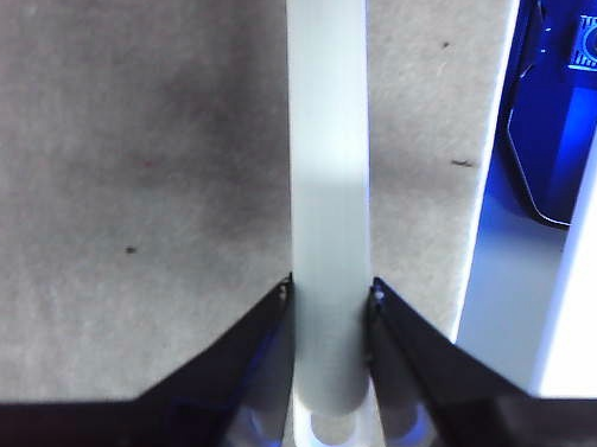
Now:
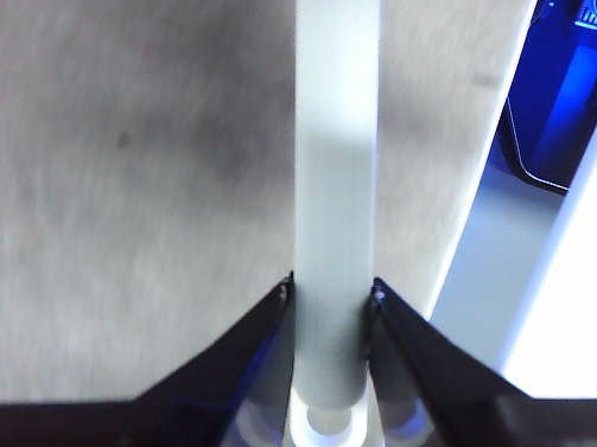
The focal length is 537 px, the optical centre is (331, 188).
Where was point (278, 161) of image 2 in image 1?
[279, 247]
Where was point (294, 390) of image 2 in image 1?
moved
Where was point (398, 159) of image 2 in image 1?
[391, 236]
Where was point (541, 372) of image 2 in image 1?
hidden
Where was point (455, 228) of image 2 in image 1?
[453, 298]
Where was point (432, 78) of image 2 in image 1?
[414, 160]
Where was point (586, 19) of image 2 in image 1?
[579, 62]
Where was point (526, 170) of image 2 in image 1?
[539, 211]
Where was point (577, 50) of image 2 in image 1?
[574, 91]
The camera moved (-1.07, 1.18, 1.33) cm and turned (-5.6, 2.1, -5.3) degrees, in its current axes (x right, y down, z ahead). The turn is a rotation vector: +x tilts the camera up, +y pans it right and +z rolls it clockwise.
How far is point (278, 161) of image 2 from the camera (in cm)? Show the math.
Same point in image 1: (279, 247)
Lens distortion: small
With the camera's turn undone = (279, 247) rotated by (5.6, -2.1, 5.3) degrees = (257, 189)
Disparity in y = 189 − 161 = 28 px
Pixels from centre = 189 − 188 = 1 px
Depth = (focal length × move down − pixels from centre × move ahead) / disparity = (537 × 1.18 − 1 × 1.33) / 28 = (633.66 − 1.33) / 28 = 632.33 / 28 = 22.6 cm
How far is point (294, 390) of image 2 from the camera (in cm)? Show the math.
Same point in image 1: it moved, so can't triangulate
Estimated depth ≈ 12.4 cm
